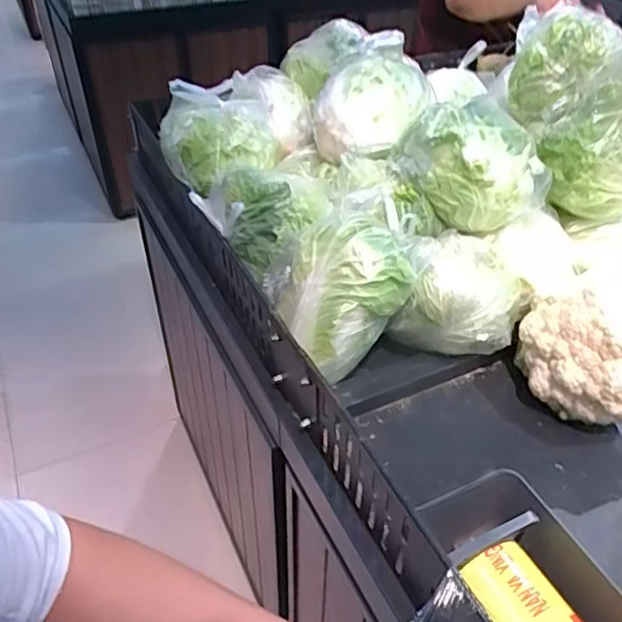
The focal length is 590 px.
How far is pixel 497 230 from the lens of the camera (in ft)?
2.666

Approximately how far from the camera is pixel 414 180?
786 mm

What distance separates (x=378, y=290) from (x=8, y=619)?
19.71 inches

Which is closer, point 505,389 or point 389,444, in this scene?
point 389,444

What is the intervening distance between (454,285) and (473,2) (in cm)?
99.3

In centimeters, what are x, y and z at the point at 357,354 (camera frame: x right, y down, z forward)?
(5.7, 5.3, 72.9)

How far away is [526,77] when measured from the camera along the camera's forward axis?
2.846 ft

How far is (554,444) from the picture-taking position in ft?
2.408

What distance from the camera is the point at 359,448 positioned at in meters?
0.559

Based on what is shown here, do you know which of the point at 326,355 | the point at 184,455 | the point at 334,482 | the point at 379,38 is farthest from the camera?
the point at 184,455

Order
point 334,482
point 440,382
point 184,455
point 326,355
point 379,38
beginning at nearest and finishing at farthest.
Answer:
point 334,482 → point 326,355 → point 440,382 → point 379,38 → point 184,455

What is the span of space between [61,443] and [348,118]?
1422mm

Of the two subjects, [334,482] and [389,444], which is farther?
[389,444]

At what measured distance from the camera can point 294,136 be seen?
104.0 centimetres

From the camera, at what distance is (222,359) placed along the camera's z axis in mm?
1219

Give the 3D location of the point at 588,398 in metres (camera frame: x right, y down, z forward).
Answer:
(0.324, 0.102, 0.687)

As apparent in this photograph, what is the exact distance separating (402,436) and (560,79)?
567 mm

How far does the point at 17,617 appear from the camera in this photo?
0.976ft

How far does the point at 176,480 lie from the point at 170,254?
775 millimetres

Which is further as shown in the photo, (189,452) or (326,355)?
(189,452)

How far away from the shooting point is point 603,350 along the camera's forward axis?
0.668m

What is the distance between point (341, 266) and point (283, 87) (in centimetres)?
46.0

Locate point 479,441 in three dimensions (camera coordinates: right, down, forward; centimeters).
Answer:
(20.9, 16.1, 73.1)
